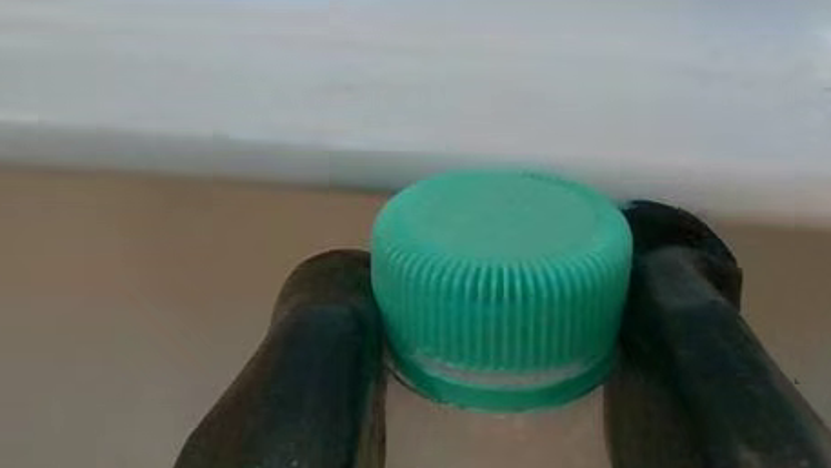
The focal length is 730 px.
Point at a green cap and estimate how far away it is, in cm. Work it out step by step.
Position in the image: (500, 266)
Opposite edges: (375, 291), (626, 291)
Size in pixels = 626 - 375 = 251 px
Physical size ≈ 2.7 cm
Distance = focal length · physical size / size in pixels = 730 · 2.7 / 251 = 7.9 cm
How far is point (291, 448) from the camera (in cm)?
6.1
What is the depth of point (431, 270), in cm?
7.5
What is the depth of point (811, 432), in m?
0.063
